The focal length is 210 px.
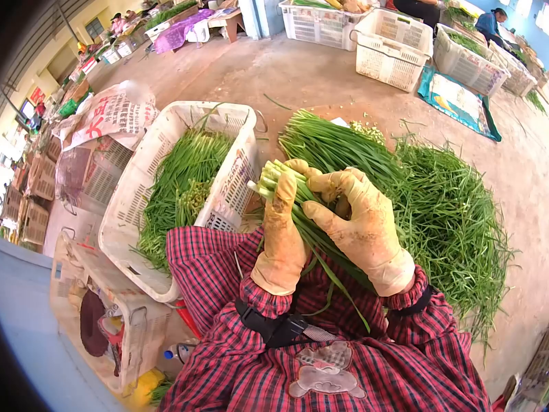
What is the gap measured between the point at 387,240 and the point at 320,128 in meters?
0.487

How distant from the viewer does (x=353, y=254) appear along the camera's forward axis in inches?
8.49

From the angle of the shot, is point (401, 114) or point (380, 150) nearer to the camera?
point (380, 150)

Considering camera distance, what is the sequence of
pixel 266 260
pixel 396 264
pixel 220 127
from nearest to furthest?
pixel 396 264 → pixel 266 260 → pixel 220 127

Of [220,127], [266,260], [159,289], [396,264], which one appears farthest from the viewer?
[220,127]

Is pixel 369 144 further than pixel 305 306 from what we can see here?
Yes

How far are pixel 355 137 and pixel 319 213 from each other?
0.453 metres

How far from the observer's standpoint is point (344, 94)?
1.073 meters

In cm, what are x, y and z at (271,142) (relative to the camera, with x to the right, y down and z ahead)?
(-1.4, -21.9, 70.7)

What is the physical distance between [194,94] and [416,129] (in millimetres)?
1470

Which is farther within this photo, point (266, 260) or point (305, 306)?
point (305, 306)

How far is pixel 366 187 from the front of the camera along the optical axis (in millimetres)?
209

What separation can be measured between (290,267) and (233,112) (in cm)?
61.8

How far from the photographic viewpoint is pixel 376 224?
7.83 inches

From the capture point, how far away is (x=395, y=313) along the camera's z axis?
23.1cm

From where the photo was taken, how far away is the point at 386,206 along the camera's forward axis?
0.674ft

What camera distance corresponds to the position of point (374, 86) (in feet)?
3.515

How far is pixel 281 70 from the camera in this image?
1248 millimetres

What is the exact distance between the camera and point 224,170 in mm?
586

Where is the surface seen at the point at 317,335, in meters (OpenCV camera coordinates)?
(0.070, 0.230, 0.319)

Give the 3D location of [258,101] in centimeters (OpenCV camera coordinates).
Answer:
(-10.7, -62.5, 116.4)

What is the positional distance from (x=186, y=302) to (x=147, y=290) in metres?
0.218

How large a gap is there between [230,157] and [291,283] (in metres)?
0.441
